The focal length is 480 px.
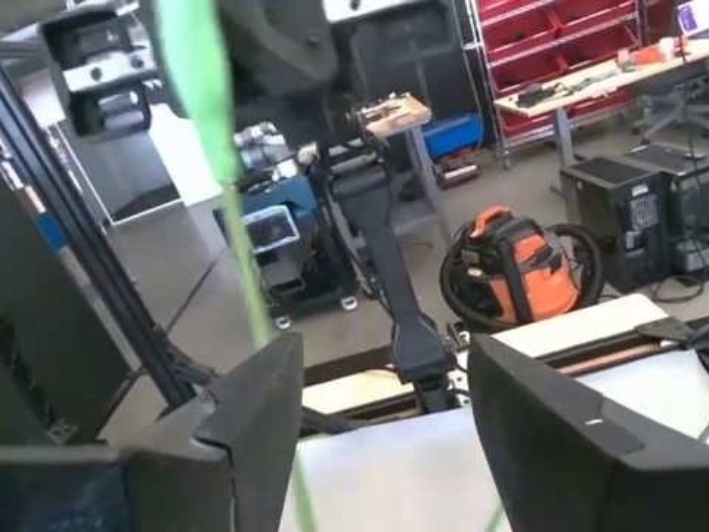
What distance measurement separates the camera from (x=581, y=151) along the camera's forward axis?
381.7 cm

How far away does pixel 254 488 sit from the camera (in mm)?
65

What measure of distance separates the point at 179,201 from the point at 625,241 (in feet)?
13.397

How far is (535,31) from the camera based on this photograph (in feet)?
12.536

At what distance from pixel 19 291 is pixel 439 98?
11.028ft

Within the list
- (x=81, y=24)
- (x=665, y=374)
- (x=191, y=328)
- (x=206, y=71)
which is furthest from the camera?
(x=191, y=328)

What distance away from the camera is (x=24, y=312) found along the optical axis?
2.402m

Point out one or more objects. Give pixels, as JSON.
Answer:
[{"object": "stem", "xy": [225, 192]}]

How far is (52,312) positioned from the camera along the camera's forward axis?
257.7 centimetres

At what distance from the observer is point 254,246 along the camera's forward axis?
8.971 feet

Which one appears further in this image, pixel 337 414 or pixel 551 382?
pixel 337 414

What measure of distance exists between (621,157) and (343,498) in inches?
88.81

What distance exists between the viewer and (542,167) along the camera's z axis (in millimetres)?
3887

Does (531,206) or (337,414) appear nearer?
(337,414)

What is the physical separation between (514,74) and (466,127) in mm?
600

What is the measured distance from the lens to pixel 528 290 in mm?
1875

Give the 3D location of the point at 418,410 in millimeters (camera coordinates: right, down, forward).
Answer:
(100, 226, 750)

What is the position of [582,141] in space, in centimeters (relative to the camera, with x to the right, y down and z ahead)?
(191.2, -104.6, 404.0)
